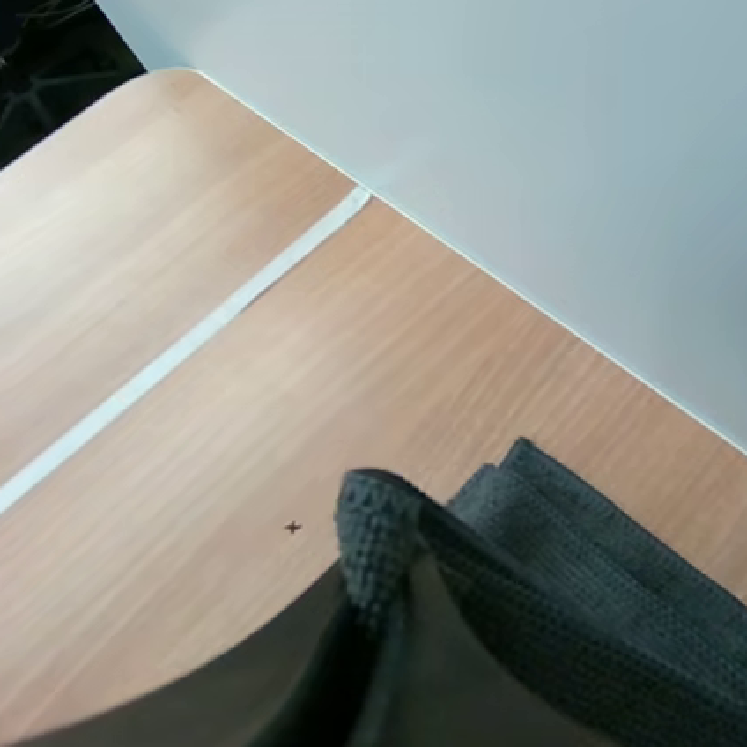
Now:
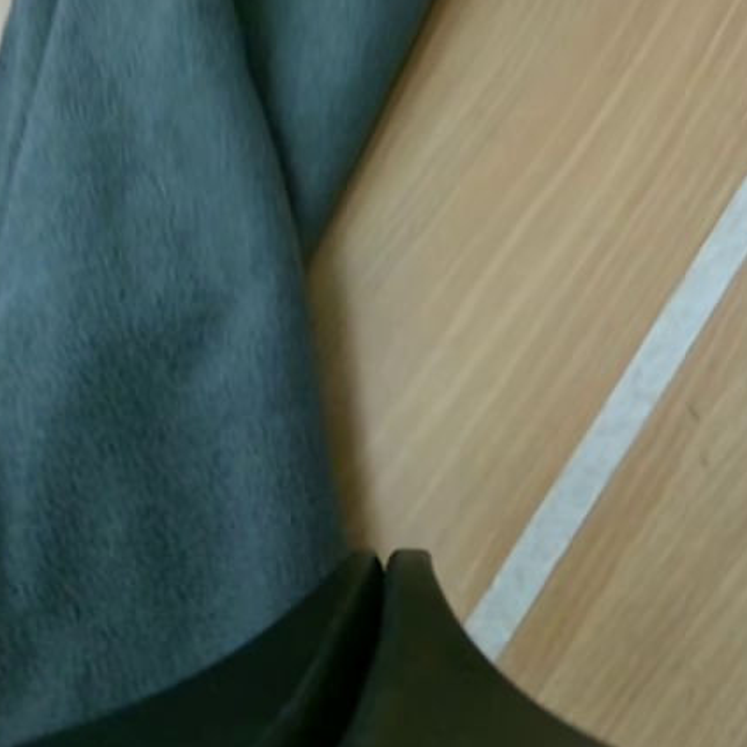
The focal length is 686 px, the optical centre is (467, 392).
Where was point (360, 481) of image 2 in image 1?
out of view
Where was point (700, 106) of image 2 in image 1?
out of view
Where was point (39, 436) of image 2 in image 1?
out of view
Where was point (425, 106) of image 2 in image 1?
out of view
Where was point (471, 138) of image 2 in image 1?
out of view
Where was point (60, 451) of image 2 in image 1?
out of view
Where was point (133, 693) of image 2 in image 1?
out of view
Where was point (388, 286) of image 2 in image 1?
out of view
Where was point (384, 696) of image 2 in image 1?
on the gripper
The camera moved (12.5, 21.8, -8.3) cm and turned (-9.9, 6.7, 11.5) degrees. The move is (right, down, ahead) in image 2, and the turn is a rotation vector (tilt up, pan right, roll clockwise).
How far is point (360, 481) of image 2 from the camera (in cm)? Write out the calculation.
Match in image 1: out of view, so can't triangulate
Depth ≈ 20.1 cm
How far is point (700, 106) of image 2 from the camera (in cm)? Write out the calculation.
Match in image 1: out of view, so can't triangulate
Depth ≈ 21.1 cm
